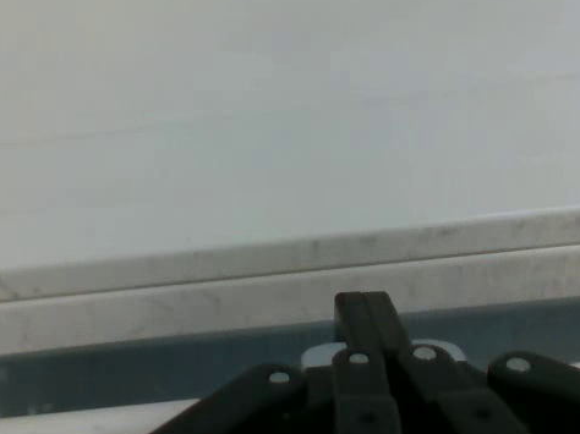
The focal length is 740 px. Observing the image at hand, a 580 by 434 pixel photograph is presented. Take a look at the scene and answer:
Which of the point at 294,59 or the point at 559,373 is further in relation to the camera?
the point at 294,59

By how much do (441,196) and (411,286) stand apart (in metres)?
0.033

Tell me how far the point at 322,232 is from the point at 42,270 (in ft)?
0.281

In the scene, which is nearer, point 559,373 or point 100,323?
point 559,373

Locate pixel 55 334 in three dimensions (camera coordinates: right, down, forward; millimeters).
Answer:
(-78, 39, 243)

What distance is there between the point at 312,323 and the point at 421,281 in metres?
0.041

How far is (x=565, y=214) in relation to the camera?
0.744 feet

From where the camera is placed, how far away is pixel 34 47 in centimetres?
28.1

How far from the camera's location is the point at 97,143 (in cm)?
24.9

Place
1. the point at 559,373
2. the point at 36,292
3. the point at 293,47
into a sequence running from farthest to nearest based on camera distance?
1. the point at 293,47
2. the point at 36,292
3. the point at 559,373

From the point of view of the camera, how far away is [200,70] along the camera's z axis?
269mm

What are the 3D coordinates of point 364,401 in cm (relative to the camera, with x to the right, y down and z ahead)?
(1.3, 3.2, 12.6)

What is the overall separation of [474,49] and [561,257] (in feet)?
0.262

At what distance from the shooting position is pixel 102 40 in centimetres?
28.1

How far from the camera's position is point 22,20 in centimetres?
29.2

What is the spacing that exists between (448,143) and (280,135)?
5.4cm

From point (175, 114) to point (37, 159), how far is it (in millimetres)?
49

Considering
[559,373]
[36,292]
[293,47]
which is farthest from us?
[293,47]

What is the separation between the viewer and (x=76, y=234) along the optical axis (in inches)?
8.91

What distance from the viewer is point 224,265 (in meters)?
0.227

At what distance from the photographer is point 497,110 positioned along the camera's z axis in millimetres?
250

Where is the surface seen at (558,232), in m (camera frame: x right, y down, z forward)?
(0.082, 0.005, 0.232)
